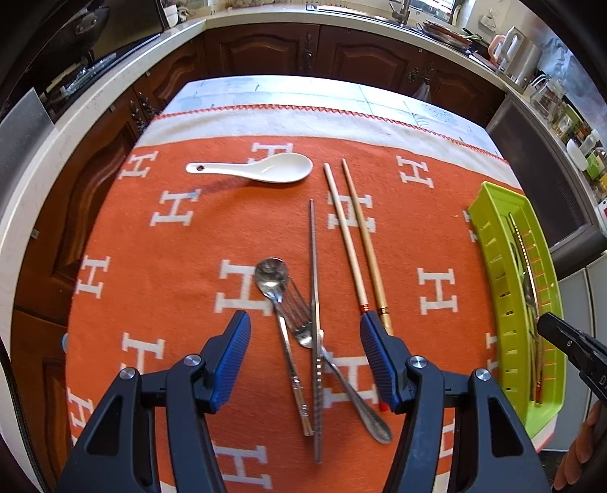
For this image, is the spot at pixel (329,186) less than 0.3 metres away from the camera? yes
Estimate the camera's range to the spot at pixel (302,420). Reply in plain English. The camera is separated from the spot at pixel (302,420) by 0.141 metres.
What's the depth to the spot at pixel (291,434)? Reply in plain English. The spot at pixel (291,434) lies at roughly 0.138 metres from the camera.
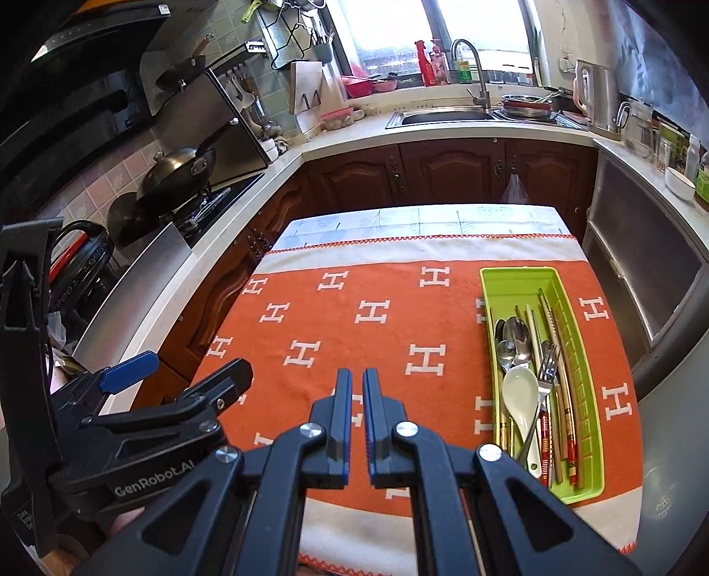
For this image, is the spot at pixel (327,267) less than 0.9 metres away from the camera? yes
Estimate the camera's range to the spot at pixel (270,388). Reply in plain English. The camera is separated from the spot at pixel (270,388) by 0.355 metres.
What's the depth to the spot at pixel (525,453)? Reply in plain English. The spot at pixel (525,453) lies at roughly 0.202 metres from the camera.
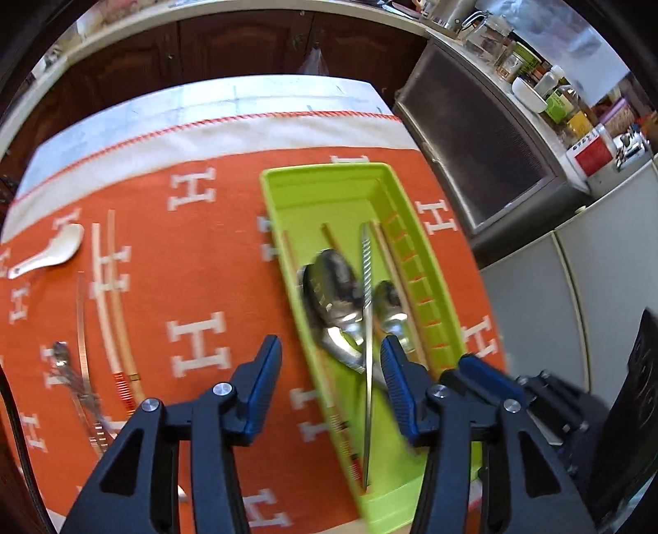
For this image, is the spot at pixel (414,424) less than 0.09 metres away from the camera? yes
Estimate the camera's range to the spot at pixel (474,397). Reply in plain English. The camera is separated from the spot at pixel (474,397) by 0.118 metres.
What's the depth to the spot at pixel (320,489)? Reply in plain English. The spot at pixel (320,489) lies at roughly 0.154 metres from the camera.
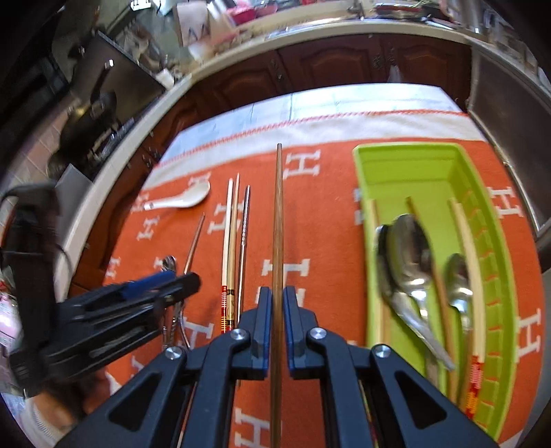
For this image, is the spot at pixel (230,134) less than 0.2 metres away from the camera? no
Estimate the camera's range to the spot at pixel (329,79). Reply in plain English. The camera is separated from the spot at pixel (329,79) by 0.589 metres.
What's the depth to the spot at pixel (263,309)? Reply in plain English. The spot at pixel (263,309) lies at roughly 0.096 metres from the camera.
